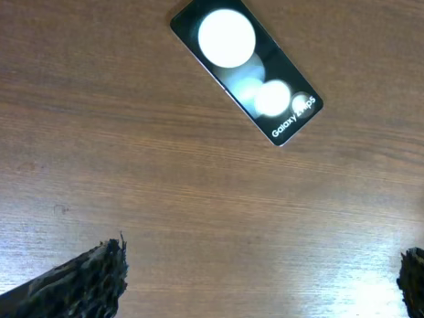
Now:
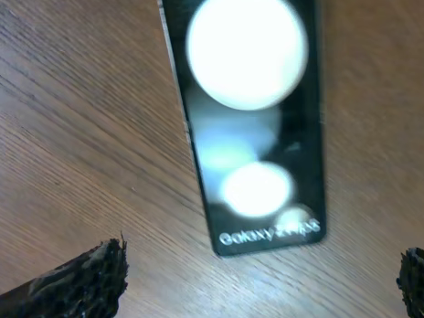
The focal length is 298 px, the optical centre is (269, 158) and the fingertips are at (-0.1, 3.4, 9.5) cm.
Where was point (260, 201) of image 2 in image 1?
[278, 102]
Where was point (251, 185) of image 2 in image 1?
[269, 97]
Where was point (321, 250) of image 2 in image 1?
[327, 114]
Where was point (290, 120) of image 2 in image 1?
[264, 55]
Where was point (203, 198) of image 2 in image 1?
[251, 118]
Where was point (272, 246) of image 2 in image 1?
[300, 124]
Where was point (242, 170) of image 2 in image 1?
[260, 92]
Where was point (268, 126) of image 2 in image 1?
[256, 64]
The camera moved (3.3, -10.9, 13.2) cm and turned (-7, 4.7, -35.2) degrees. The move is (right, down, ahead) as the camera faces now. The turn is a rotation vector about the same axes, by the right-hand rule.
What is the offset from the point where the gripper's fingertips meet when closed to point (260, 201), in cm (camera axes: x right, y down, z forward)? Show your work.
In image 1: (278, 102)
Lens distortion: small
Without the rotation = (278, 102) rotated by (7, -4.7, 35.2) degrees = (297, 74)
Shift in y = 74 − 201 = -127 px
Pixels from centre = 74 − 158 = -84 px
Depth = (focal length × move down − pixels from centre × move ahead) / shift = (298 × (-10.9) − (-84) × 13.2) / (-127) = (-3248.2 − (-1108.8)) / (-127) = -2139.4 / (-127) = 16.8 cm
Right of the camera = (x − centre x) × depth / focal length = (260 − 269) × 16.8 / 298 = -0.5 cm
Down from the camera = (y − centre y) × depth / focal length = (201 − 158) × 16.8 / 298 = 2.4 cm
Offset = (right, down, depth) − fingertips = (-0.5, 2.4, 16.8) − (-0.1, 3.4, 9.5) = (-0.4, -1.0, 7.3) cm
Would the fingertips close on that exact spot? no
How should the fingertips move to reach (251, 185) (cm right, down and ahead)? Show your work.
In image 1: (269, 97)
Lens distortion: small
Without the rotation = (269, 97) rotated by (7, -4.7, 35.2) degrees = (293, 65)
Shift in y = 65 − 185 = -120 px
Pixels from centre = 65 − 158 = -93 px
Depth = (focal length × move down − pixels from centre × move ahead) / shift = (298 × (-10.9) − (-93) × 13.2) / (-120) = (-3248.2 − (-1227.6)) / (-120) = -2020.6 / (-120) = 16.8 cm
Right of the camera = (x − centre x) × depth / focal length = (251 − 269) × 16.8 / 298 = -1.0 cm
Down from the camera = (y − centre y) × depth / focal length = (185 − 158) × 16.8 / 298 = 1.5 cm
Offset = (right, down, depth) − fingertips = (-1.0, 1.5, 16.8) − (-0.1, 3.4, 9.5) = (-0.9, -1.9, 7.3) cm
Would the fingertips close on that exact spot? no
